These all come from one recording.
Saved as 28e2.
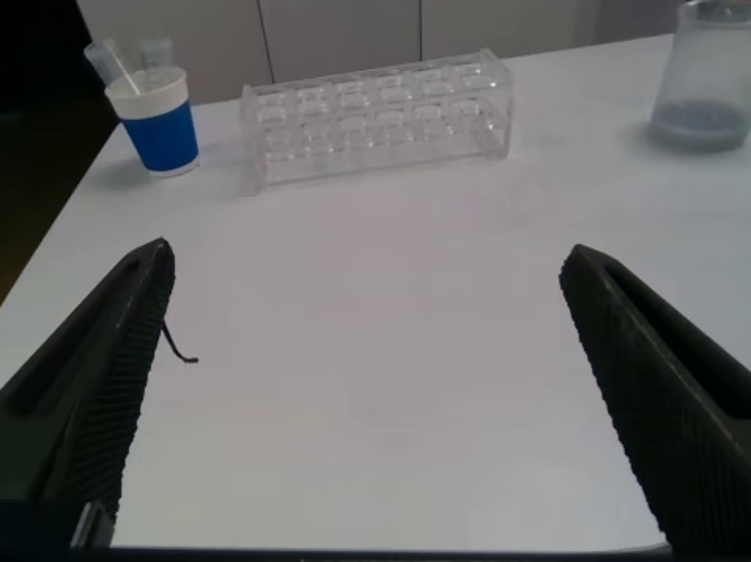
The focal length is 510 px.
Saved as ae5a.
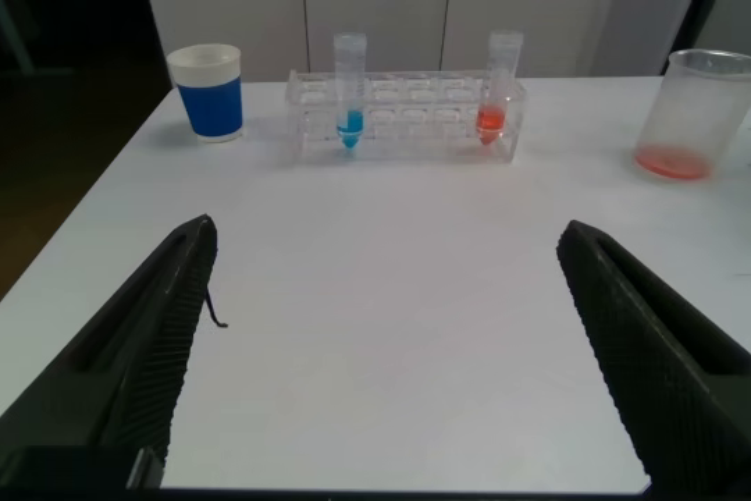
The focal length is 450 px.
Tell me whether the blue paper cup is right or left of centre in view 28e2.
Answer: left
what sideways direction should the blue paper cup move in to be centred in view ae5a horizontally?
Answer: right
